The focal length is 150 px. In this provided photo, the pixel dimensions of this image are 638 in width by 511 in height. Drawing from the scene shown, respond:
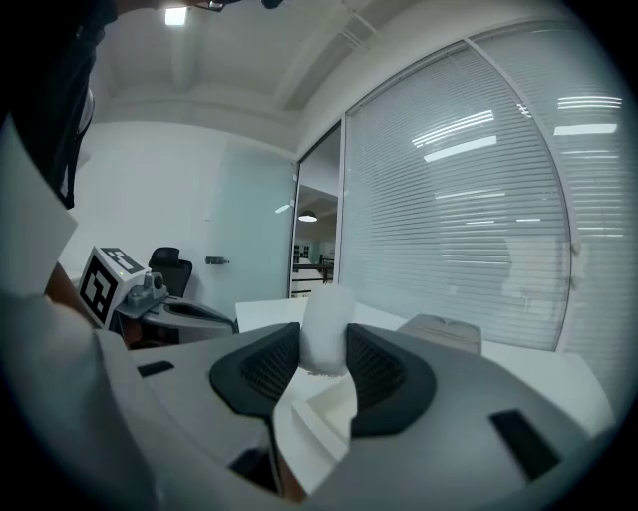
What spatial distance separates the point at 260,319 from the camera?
0.47 meters

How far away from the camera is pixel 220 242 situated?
1.24m

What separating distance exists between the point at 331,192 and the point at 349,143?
1.27m

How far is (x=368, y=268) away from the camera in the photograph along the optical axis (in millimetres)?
755

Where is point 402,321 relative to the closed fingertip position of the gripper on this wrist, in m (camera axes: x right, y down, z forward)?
(0.322, 0.227, 0.415)

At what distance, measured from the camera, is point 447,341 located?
22.9 centimetres

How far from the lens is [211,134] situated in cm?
111.3

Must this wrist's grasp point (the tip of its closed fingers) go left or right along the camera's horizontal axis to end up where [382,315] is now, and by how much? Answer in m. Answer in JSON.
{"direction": "right", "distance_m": 0.264}

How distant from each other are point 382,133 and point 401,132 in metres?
0.13

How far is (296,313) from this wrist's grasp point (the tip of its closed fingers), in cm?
51.3

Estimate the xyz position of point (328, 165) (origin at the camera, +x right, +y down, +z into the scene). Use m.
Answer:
(0.090, -1.267, 2.044)

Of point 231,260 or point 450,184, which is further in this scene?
point 231,260

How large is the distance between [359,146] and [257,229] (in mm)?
1163

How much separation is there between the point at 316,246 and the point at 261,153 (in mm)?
2417

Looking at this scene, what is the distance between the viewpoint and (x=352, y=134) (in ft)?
2.99

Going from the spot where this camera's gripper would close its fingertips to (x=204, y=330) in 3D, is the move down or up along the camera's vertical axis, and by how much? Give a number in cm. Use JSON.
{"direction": "down", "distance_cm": 2.6}

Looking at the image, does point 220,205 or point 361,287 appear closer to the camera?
point 361,287

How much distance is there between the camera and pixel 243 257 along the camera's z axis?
1365 millimetres

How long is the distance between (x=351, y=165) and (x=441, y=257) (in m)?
0.78

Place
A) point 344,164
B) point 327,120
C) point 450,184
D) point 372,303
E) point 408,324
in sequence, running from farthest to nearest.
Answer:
point 327,120 > point 344,164 > point 372,303 > point 450,184 > point 408,324

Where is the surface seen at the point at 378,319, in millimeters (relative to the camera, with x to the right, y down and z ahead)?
(223, 274, 549)

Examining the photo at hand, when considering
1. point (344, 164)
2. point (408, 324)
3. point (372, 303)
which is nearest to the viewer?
point (408, 324)

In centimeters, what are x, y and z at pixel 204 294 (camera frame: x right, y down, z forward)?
(-109.1, 40.8, 116.0)

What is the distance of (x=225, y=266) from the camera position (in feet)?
4.17

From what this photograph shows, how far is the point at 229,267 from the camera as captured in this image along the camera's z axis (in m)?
1.29

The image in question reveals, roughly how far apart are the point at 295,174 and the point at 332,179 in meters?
0.72

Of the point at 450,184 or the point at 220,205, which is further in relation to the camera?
the point at 220,205
